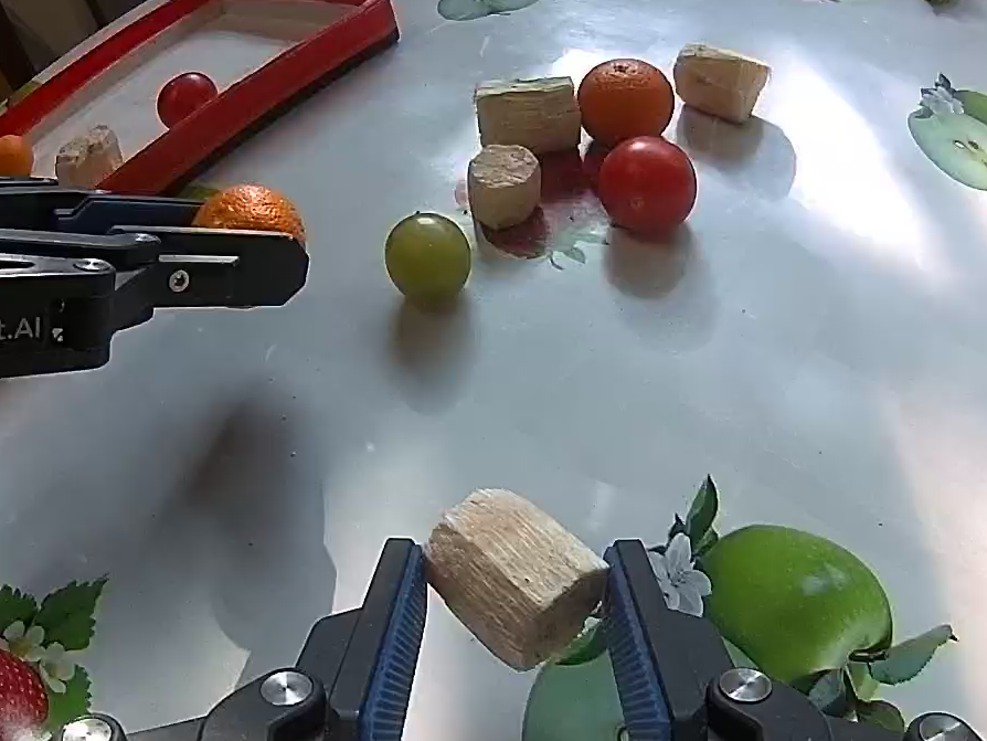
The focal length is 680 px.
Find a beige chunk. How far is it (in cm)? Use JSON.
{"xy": [517, 591], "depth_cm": 10.9}
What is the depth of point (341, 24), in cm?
28.8
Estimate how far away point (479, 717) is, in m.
0.137
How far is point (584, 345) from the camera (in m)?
0.192
